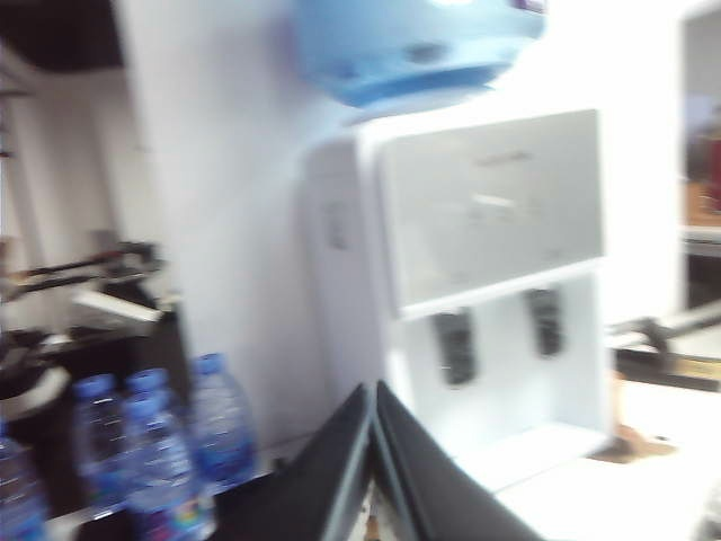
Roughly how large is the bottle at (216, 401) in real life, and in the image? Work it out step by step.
Physical size: about 16.5 cm
Endpoints: (208, 355), (232, 487)
Size in pixels = sqrt((232 - 208)^2 + (487 - 355)^2) = 134 px
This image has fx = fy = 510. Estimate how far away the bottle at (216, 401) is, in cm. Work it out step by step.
Depth = focal length * physical size / size in pixels = 510 * 16.5 / 134 = 62.8 cm
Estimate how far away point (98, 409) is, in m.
0.611
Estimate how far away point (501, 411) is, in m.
0.571
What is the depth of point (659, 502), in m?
0.484
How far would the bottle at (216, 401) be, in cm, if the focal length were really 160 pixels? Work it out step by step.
Depth = focal length * physical size / size in pixels = 160 * 16.5 / 134 = 19.7 cm
